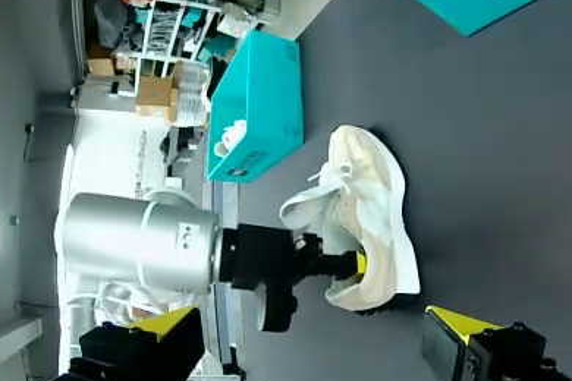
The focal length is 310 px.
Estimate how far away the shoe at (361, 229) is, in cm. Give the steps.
Real size ≈ 21.4 cm
Edges: (323, 162), (399, 295)
Apparent size = √((399 − 323)² + (295 − 162)²) = 153 px
Distance = focal length × real size ÷ apparent size = 310 × 21.4 ÷ 153 = 43.4 cm
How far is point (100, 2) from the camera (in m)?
2.118
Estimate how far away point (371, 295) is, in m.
0.375
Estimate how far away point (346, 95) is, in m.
0.559
